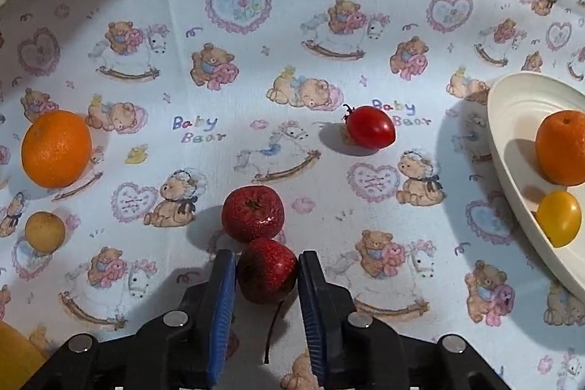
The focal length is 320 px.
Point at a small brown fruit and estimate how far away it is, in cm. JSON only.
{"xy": [44, 229], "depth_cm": 13.9}
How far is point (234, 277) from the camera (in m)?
0.112
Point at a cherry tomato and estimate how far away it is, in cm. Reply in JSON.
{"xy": [370, 126], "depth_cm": 16.1}
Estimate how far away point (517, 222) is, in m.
0.131
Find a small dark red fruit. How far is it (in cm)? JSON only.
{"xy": [267, 275], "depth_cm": 10.9}
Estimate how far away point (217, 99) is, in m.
0.200
